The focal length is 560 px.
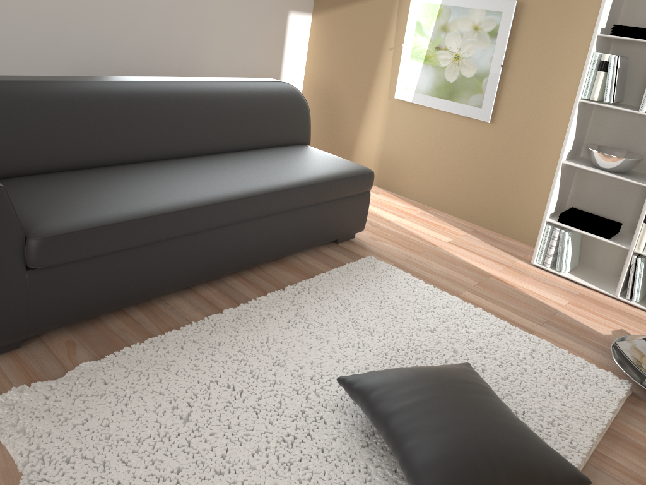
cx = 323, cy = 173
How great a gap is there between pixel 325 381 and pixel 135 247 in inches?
36.1

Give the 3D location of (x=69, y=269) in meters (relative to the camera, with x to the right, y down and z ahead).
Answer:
(-0.93, 0.35, 2.04)

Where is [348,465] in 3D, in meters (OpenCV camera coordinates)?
(0.08, 0.89, 1.71)

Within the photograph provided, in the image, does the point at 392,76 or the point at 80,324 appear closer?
the point at 80,324

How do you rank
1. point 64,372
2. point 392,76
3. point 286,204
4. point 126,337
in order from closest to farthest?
point 64,372 → point 126,337 → point 286,204 → point 392,76

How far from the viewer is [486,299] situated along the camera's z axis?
9.61ft

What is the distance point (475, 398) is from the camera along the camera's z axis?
1.80 metres

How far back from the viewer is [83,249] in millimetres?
2027

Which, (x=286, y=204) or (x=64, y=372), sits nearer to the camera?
(x=64, y=372)

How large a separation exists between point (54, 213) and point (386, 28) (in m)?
3.02

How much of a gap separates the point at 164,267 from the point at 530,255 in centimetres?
239

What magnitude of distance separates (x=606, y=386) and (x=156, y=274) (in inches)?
75.4

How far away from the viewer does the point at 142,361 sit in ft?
6.59

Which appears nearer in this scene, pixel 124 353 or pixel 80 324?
pixel 124 353

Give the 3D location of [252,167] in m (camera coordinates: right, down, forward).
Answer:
(-0.37, -0.03, 2.96)

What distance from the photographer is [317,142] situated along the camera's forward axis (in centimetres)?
498

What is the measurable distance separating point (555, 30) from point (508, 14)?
325mm

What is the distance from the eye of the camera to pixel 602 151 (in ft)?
11.0

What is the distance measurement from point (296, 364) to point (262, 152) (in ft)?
4.74

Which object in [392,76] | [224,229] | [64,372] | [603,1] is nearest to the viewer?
[64,372]

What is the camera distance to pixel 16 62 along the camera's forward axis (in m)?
3.21

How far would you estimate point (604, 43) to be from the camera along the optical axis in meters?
3.19

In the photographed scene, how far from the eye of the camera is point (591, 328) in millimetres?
2794
